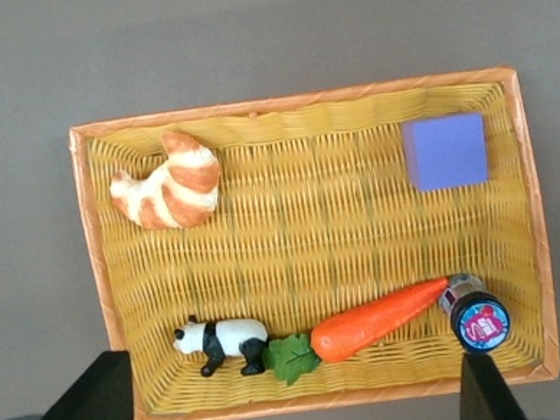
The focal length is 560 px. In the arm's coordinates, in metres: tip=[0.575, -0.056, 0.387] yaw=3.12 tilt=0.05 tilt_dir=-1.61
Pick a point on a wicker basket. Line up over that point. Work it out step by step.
Wicker basket: at (318, 227)
Where the gripper would land: (321, 223)
Gap right in the picture ≈ -0.003 m
Gap up in the picture ≈ -0.005 m
Picture right, in the arm's axes = (cos(yaw), sin(yaw)) = (cos(3.12), sin(3.12)) = (-1.000, 0.022)
Picture up, in the arm's axes = (-sin(yaw), cos(yaw)) = (-0.022, -1.000)
Move = gap right * picture right + gap up * picture up = -0.003 * (-1.000, 0.022) + (-0.005) * (-0.022, -1.000) = (0.003, 0.005) m
New position = tip + move = (0.575, -0.056) + (0.003, 0.005) = (0.578, -0.051) m
Length of the move = sqrt(0.003^2 + 0.005^2) = 0.006 m
Lined up already (within 0.02 m)? 0.006 < 0.02, so yes
